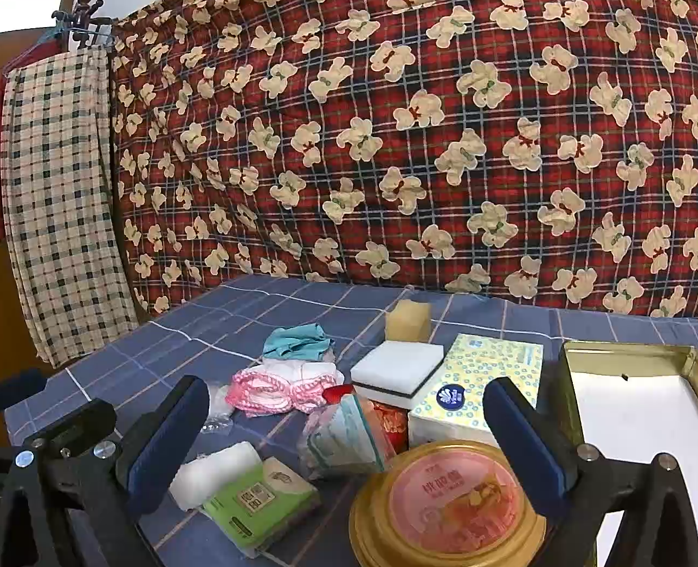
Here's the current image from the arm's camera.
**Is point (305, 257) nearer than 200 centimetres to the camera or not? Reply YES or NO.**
YES

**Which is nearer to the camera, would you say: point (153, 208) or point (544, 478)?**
point (544, 478)

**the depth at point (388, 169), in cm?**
about 47.9 centimetres

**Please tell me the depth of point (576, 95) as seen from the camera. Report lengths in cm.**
about 32.2 centimetres

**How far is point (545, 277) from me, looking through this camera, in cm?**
about 45.4 centimetres

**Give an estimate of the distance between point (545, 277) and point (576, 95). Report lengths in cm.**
about 28.1 centimetres

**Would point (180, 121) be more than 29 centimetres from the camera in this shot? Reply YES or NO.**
YES

